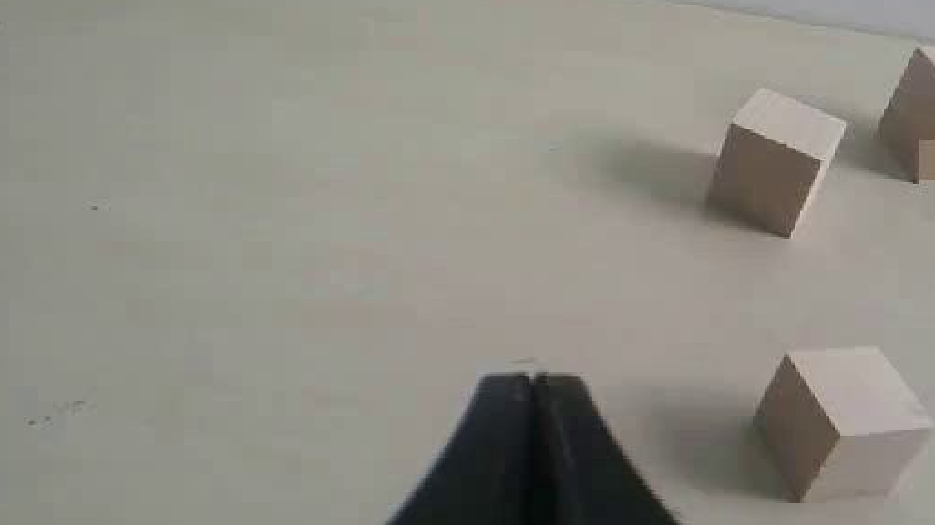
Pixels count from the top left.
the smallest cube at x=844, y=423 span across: 0.060 m
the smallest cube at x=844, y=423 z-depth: 0.308 m
